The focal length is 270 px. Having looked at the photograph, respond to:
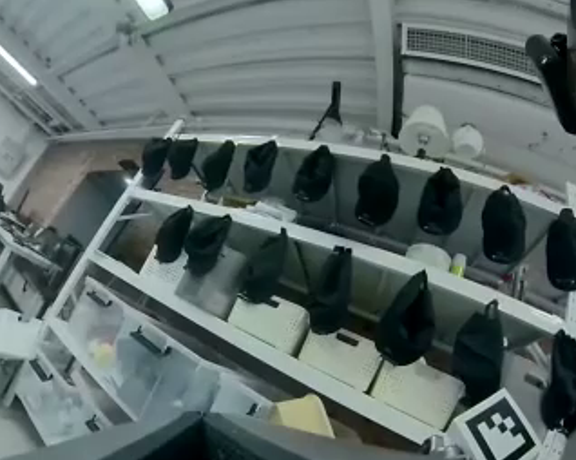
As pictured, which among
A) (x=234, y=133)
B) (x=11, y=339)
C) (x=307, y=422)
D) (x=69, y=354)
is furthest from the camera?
(x=234, y=133)

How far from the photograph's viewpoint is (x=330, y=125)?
1451 mm

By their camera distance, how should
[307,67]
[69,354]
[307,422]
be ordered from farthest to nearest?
1. [307,67]
2. [69,354]
3. [307,422]

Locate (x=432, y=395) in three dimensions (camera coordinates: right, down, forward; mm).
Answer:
(426, 430, 679)

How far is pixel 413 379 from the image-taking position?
0.714m

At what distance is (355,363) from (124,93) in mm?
3771

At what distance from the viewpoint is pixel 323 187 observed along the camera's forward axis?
1067 mm

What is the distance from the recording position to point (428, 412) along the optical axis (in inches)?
25.92

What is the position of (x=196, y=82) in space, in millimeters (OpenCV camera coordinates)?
(-815, -1496, 2523)

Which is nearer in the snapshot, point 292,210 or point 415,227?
point 292,210

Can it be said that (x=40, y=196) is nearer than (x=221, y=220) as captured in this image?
No

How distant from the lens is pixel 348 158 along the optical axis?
117.0 centimetres

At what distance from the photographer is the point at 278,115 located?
258.7 cm

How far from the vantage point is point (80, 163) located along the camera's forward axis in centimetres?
316.1

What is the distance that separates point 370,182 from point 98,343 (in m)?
1.234

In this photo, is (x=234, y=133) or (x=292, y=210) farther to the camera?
(x=234, y=133)

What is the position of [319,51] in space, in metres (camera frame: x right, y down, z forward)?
(0.281, -1.269, 1.911)

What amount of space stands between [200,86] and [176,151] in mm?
1625

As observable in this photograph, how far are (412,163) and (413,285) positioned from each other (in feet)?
1.661

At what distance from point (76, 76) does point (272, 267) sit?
13.235 feet

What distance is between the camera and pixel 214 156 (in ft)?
4.001

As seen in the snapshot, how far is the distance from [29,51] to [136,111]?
5.951 ft

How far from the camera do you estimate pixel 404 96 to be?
162.1 centimetres
